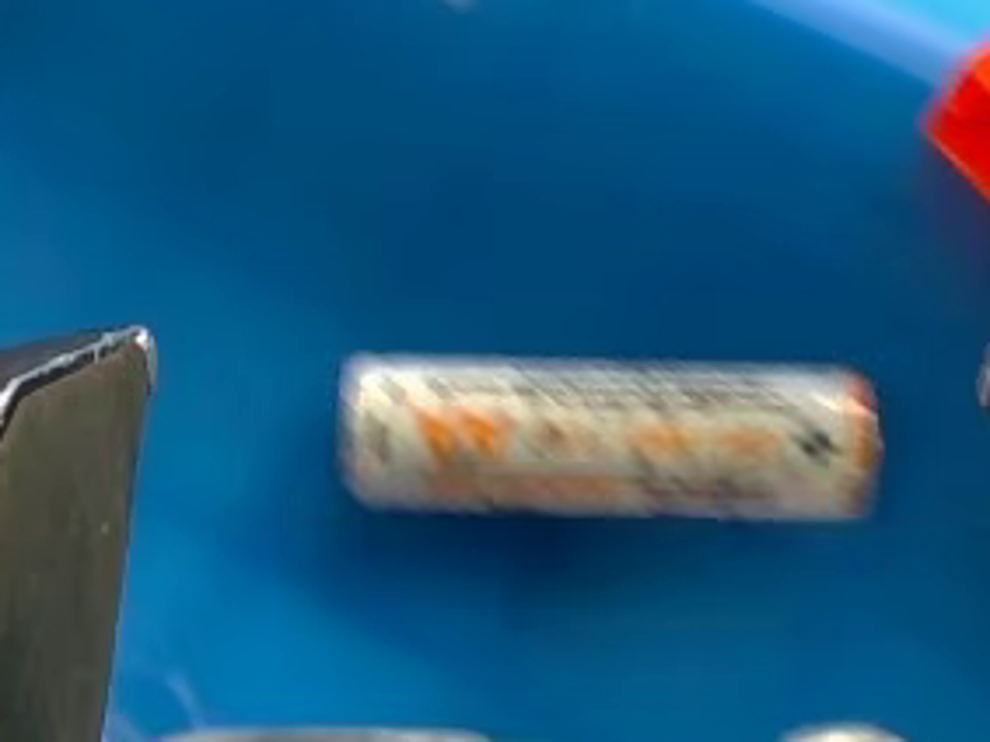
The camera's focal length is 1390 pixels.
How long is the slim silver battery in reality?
49 mm
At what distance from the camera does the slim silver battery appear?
126 mm
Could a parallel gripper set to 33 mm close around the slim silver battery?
yes
